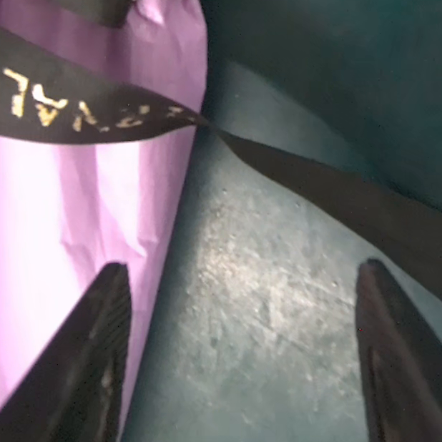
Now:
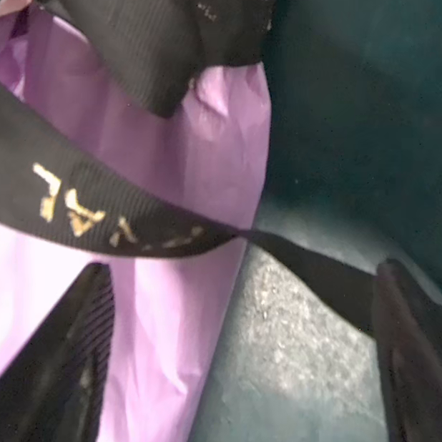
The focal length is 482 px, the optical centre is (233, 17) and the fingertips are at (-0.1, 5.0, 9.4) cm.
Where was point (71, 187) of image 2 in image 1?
[37, 82]
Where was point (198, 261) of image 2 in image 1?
[150, 144]
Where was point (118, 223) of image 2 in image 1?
[79, 107]
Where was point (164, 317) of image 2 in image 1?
[124, 196]
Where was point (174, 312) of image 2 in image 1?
[133, 189]
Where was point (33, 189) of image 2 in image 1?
[5, 91]
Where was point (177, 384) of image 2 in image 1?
[139, 250]
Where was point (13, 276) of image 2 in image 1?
out of view
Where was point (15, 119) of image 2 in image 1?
out of view
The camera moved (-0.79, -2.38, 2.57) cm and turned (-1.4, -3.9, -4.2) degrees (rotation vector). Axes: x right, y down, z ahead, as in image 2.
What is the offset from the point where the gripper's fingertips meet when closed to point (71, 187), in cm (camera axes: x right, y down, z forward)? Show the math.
Match in image 1: (37, 82)
Lens distortion: small
Without the rotation = (37, 82) rotated by (1.4, 3.9, 4.2) degrees = (71, 56)
Disparity in y = 56 − 187 = -131 px
Pixels from centre = 56 − 17 = 39 px
Depth = (focal length × move down − pixels from centre × move ahead) ÷ disparity = (482 × (-2.38) − 39 × 2.57) ÷ (-131) = (-1147.16 − 100.23) ÷ (-131) = -1247.39 ÷ (-131) = 9.5 cm
Right of the camera ≈ -3.2 cm
Down from the camera ≈ 3.2 cm
Offset = (right, down, depth) − fingertips = (-3.2, 3.2, 9.5) − (-0.1, 5.0, 9.4) = (-3.1, -1.8, 0.1) cm
Between the fingers? maybe
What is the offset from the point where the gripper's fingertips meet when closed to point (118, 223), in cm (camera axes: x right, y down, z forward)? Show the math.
Match in image 1: (79, 107)
Lens distortion: small
Without the rotation = (79, 107) rotated by (1.4, 3.9, 4.2) degrees = (109, 83)
Disparity in y = 83 − 223 = -140 px
Pixels from centre = 83 − 17 = 66 px
Depth = (focal length × move down − pixels from centre × move ahead) ÷ disparity = (482 × (-2.38) − 66 × 2.57) ÷ (-140) = (-1147.16 − 169.62) ÷ (-140) = -1316.78 ÷ (-140) = 9.4 cm
Right of the camera ≈ -2.3 cm
Down from the camera ≈ 3.8 cm
Offset = (right, down, depth) − fingertips = (-2.3, 3.8, 9.4) − (-0.1, 5.0, 9.4) = (-2.2, -1.2, 0.0) cm
Between the fingers? maybe
